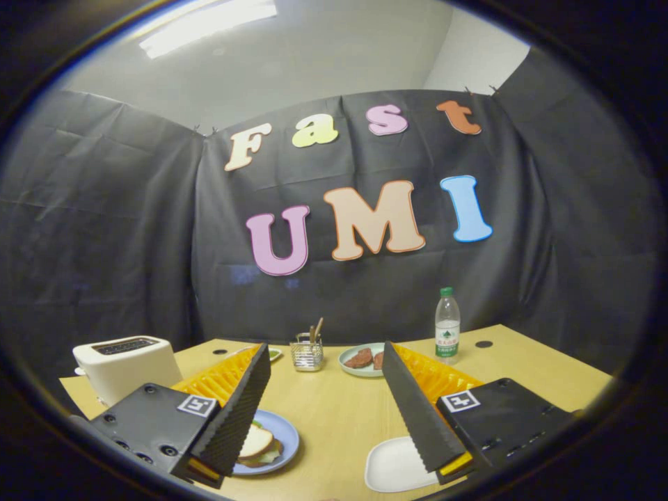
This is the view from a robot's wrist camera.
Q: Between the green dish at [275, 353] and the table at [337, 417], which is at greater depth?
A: It would be the green dish.
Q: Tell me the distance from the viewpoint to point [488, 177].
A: About 793 mm.
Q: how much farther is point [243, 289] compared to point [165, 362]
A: Point [243, 289] is farther by 641 mm.
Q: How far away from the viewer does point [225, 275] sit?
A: About 988 mm.
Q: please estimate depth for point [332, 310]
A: Around 874 mm.
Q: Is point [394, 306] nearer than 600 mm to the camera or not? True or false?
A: false
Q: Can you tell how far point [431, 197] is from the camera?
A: 850 mm, roughly.
